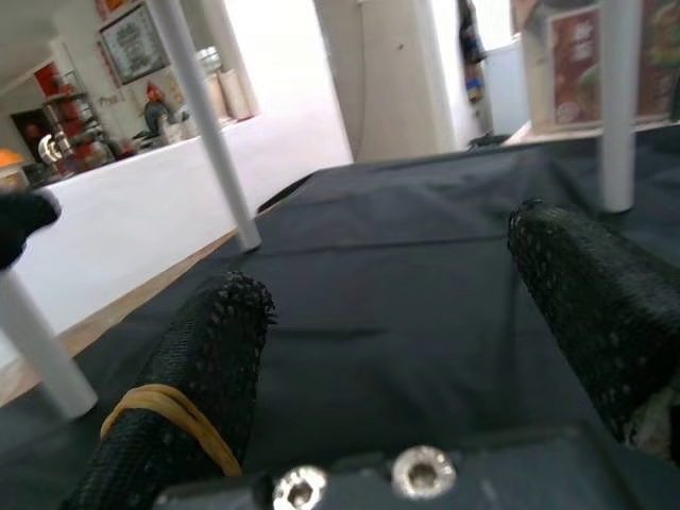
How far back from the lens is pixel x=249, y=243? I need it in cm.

About 55.1 centimeters.

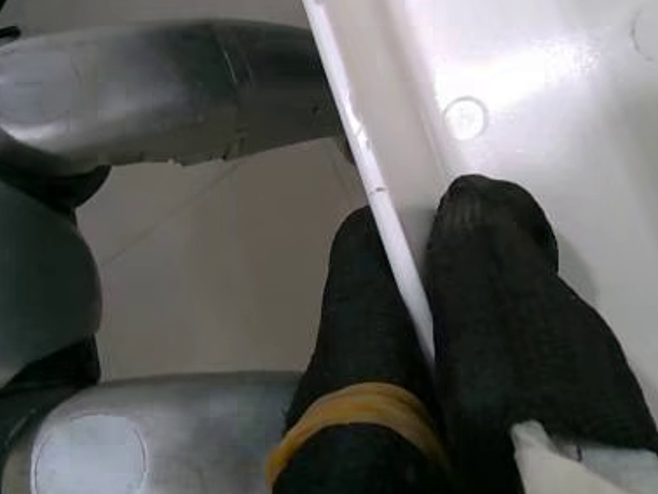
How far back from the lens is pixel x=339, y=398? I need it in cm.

About 6.7 centimeters.

